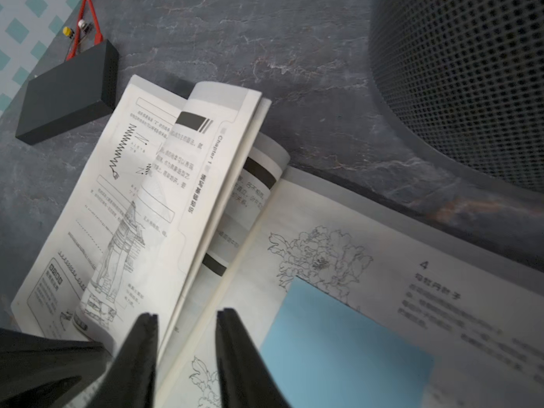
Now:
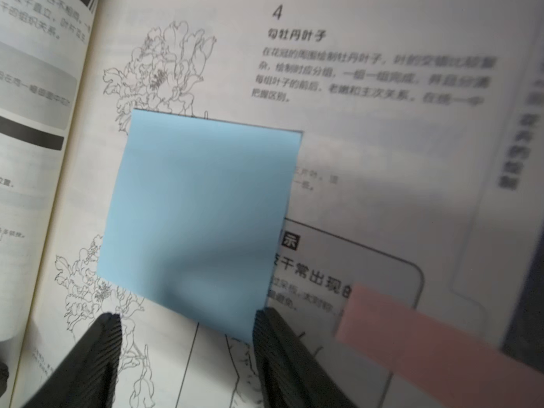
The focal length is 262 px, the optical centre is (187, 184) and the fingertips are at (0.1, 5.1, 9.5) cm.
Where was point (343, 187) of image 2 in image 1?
out of view
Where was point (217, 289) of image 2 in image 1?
out of view
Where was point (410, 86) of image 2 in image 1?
[524, 364]
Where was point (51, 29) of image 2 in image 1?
[243, 201]
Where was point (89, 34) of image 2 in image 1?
[264, 203]
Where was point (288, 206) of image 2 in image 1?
out of view
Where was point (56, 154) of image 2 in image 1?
[217, 278]
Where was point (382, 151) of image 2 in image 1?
[500, 399]
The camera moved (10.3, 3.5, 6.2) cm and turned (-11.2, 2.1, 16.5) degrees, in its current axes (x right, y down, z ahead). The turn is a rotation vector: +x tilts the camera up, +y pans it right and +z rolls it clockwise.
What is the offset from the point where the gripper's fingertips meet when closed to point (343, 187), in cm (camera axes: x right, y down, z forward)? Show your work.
Same point in image 1: out of view, so can't triangulate
Estimated depth ~ 8.8 cm
Right of the camera = (x - centre x) * depth / focal length = (343 - 187) * 8.8 / 262 = 5.2 cm
Down from the camera = (y - centre y) * depth / focal length = (187 - 184) * 8.8 / 262 = 0.1 cm
Offset = (right, down, depth) - fingertips = (5.2, 0.1, 8.8) - (0.1, 5.1, 9.5) = (5.1, -5.0, -0.7) cm
Would closing now pinch that exact spot? no
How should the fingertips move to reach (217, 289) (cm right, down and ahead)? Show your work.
Same point in image 1: out of view, so can't triangulate
Estimated depth ~ 10.6 cm
Right of the camera ~ 1.2 cm
Down from the camera ~ 4.0 cm
Offset = (right, down, depth) - fingertips = (1.2, 4.0, 10.6) - (0.1, 5.1, 9.5) = (1.1, -1.1, 1.1) cm
Would closing now pinch that exact spot? maybe
